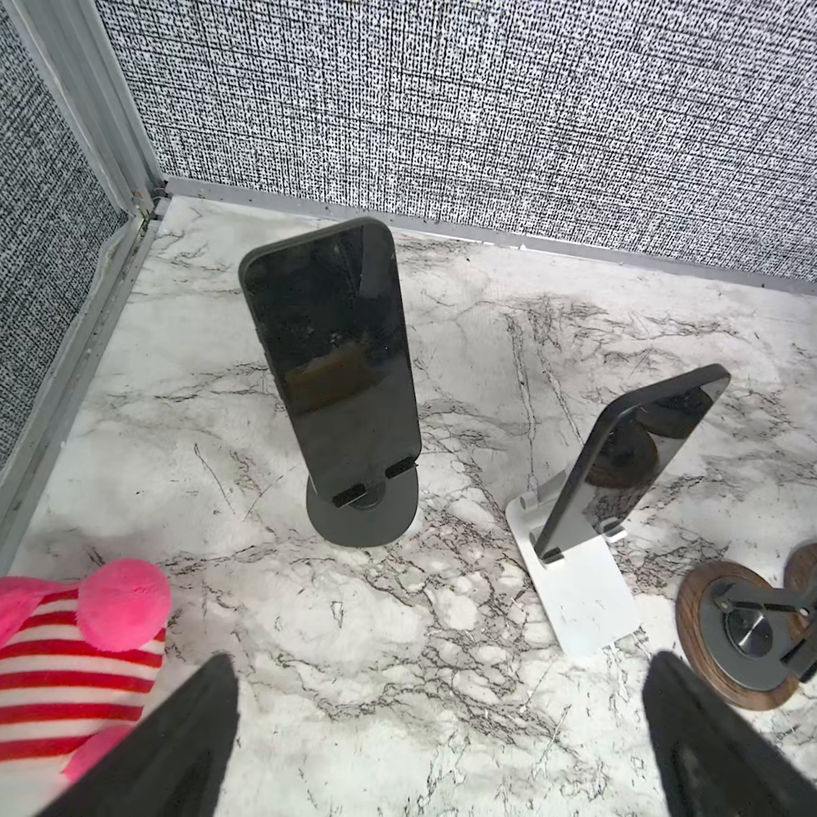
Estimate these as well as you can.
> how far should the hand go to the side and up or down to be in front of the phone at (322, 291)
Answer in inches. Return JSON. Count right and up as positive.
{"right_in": -2.0, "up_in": 1.7}
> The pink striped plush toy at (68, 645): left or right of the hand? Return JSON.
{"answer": "left"}
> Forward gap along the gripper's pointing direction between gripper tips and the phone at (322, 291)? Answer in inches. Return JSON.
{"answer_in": 5.9}
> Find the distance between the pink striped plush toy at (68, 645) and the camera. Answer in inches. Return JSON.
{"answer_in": 8.7}
